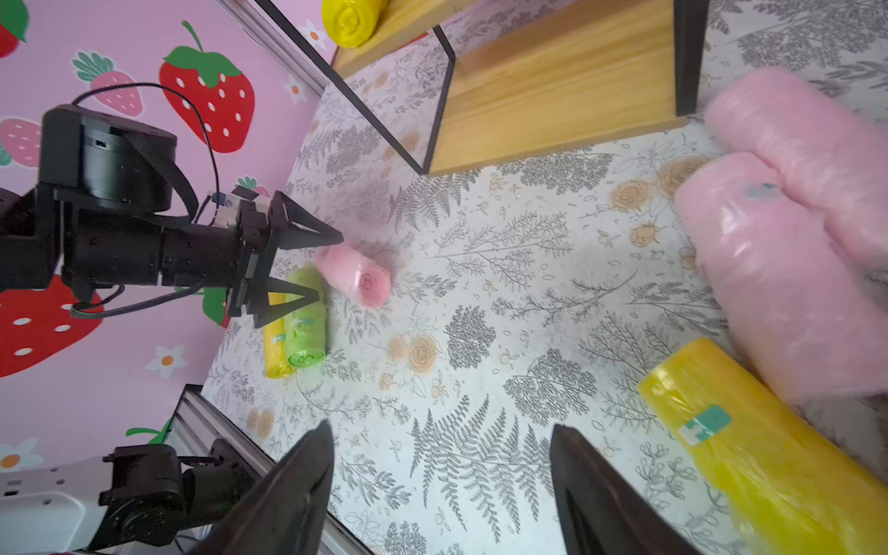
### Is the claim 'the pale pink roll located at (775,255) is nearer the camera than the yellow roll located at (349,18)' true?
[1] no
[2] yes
2

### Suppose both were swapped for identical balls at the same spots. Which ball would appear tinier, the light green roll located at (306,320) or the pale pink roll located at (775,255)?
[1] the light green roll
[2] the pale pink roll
1

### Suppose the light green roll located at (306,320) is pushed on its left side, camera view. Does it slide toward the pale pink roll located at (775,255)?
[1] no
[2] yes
2

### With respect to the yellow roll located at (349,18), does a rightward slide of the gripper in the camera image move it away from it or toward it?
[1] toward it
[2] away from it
2

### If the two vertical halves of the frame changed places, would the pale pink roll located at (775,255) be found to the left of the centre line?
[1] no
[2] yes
2

